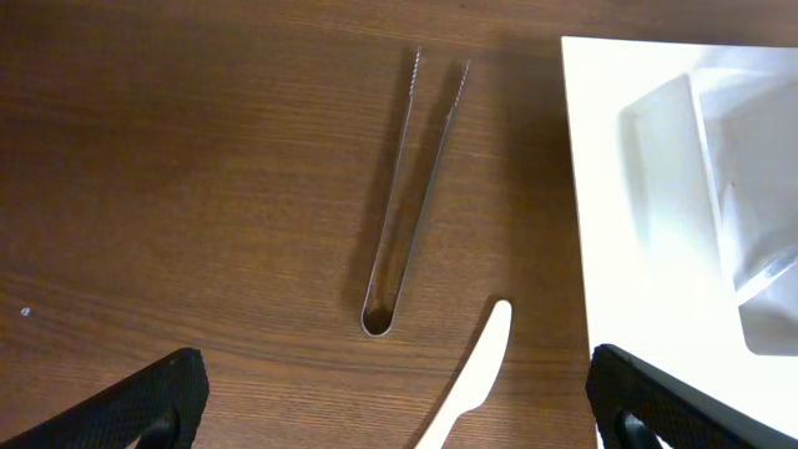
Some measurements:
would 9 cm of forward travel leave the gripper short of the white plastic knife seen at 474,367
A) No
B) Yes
B
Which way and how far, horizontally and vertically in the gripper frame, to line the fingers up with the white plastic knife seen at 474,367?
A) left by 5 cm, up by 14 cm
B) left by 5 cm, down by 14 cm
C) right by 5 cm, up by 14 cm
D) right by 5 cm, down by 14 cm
D
